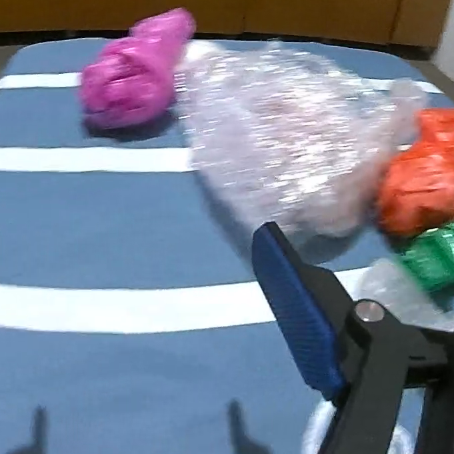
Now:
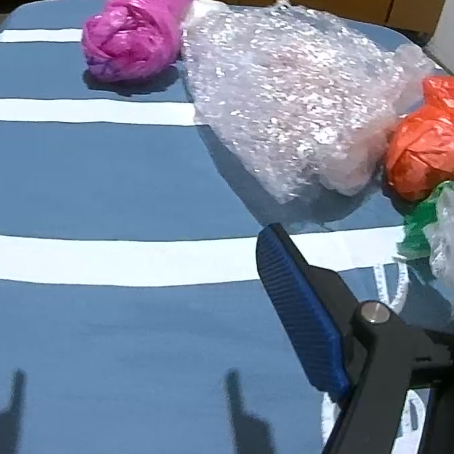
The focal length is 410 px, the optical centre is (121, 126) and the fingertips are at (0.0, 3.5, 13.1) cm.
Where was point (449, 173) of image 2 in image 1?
[440, 211]
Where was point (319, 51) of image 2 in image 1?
[308, 95]
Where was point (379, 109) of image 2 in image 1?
[370, 151]
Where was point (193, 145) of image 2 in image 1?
[187, 192]
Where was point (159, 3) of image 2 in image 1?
[153, 49]
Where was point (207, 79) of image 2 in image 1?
[201, 125]
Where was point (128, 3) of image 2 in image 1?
[123, 50]
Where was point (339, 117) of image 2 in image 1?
[328, 163]
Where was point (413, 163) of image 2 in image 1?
[404, 203]
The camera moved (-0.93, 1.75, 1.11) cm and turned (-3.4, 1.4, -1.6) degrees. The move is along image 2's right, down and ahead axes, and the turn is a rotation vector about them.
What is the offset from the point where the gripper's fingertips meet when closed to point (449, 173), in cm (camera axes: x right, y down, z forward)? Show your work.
In image 1: (440, 211)
Lens distortion: too large to triangulate
Depth by eye ≈ 20.1 cm
Right of the camera ≈ 21.2 cm
Down from the camera ≈ 3.1 cm
From the fingertips = (right, down, depth) - fingertips = (21.2, 3.1, 20.1) - (0.0, 3.5, 13.1) = (21.2, -0.4, 7.0) cm
Between the fingers? no
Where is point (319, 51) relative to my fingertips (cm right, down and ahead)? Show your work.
In image 1: (308, 95)
Lens distortion: too large to triangulate
Depth by eye ≈ 24.7 cm
Right of the camera ≈ 13.1 cm
Down from the camera ≈ -4.9 cm
From the fingertips = (right, down, depth) - fingertips = (13.1, -4.9, 24.7) - (0.0, 3.5, 13.1) = (13.1, -8.4, 11.6) cm
Between the fingers? no
